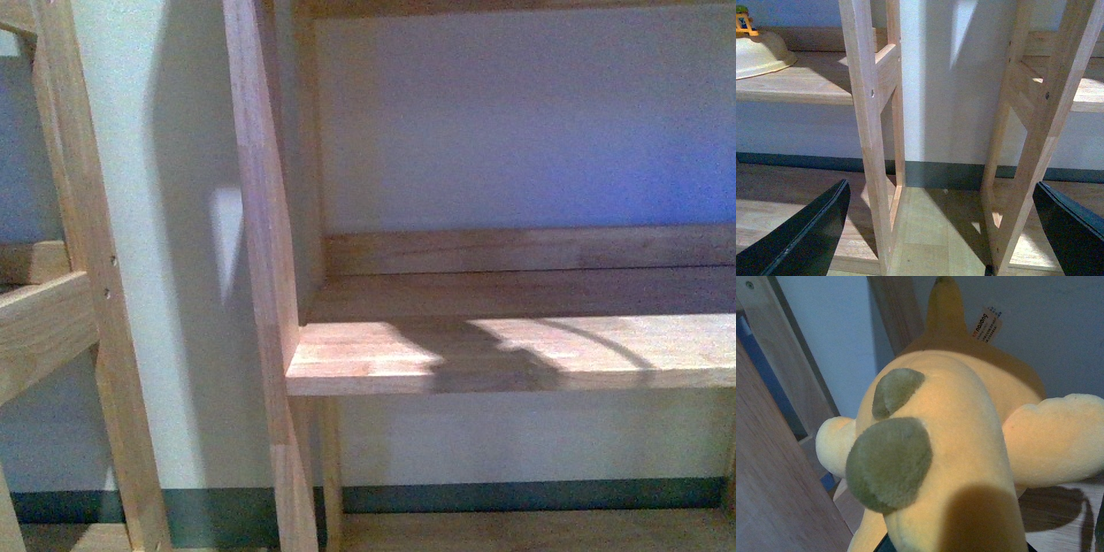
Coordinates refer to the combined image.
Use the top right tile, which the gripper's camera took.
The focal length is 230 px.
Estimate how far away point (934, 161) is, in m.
0.73
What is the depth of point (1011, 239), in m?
0.46
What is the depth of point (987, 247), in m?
0.62
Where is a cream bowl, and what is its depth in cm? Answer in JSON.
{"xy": [760, 55], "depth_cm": 38.4}
